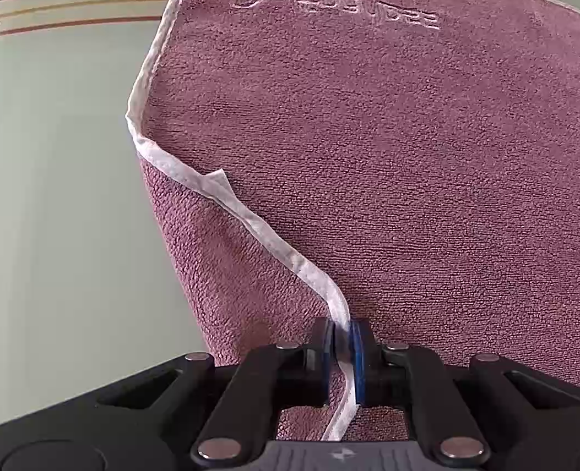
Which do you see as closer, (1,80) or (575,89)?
(1,80)

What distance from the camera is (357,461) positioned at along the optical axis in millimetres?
57

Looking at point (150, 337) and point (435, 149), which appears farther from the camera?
point (435, 149)

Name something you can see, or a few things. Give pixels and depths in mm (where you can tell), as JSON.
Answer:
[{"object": "glass desk", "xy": [36, 181]}, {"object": "pink towel", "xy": [449, 154], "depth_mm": 201}]

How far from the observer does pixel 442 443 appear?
0.059 metres

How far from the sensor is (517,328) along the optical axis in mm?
177

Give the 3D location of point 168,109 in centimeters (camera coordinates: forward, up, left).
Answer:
(19.1, 6.1, 6.1)

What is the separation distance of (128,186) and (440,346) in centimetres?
16.0

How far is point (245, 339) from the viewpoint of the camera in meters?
0.159

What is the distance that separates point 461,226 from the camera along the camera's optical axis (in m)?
0.190

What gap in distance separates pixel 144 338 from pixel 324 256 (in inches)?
3.37

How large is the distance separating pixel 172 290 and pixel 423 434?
132 millimetres

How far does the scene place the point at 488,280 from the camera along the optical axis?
18.3 centimetres

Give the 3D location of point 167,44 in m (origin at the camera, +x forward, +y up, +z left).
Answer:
(0.202, 0.103, 0.069)

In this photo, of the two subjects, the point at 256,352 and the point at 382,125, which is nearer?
the point at 256,352

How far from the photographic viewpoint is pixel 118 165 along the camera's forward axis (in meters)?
0.186

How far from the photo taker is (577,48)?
0.249m

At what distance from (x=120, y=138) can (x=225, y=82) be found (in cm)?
6.0
